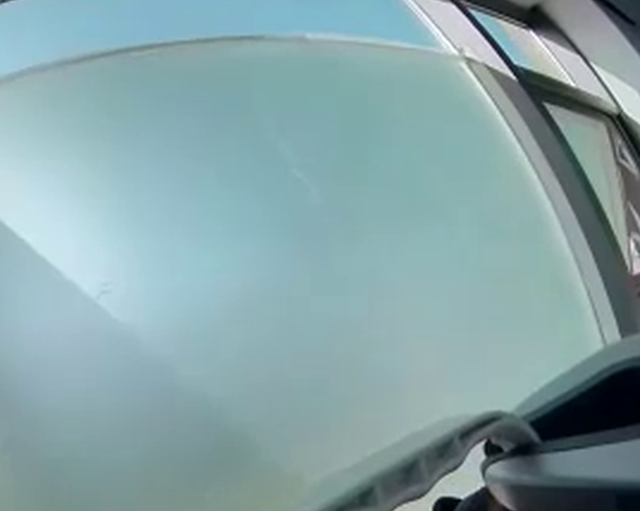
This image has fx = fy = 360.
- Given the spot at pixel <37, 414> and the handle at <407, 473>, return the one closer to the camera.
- The handle at <407, 473> is nearer.
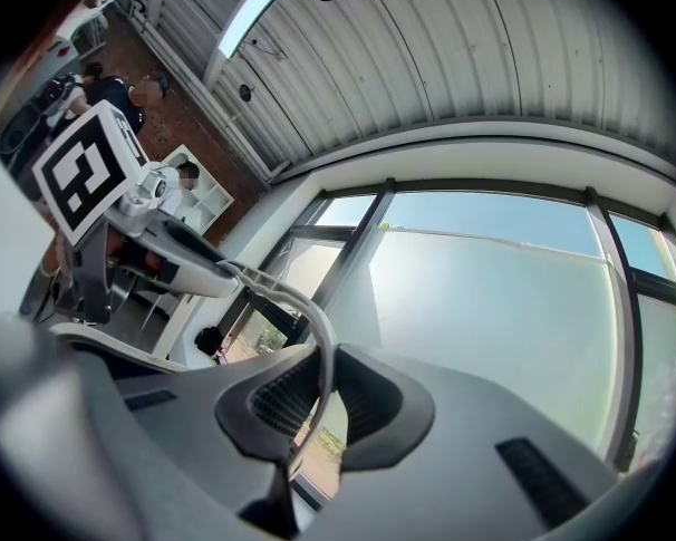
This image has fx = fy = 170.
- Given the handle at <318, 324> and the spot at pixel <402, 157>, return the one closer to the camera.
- The handle at <318, 324> is nearer.
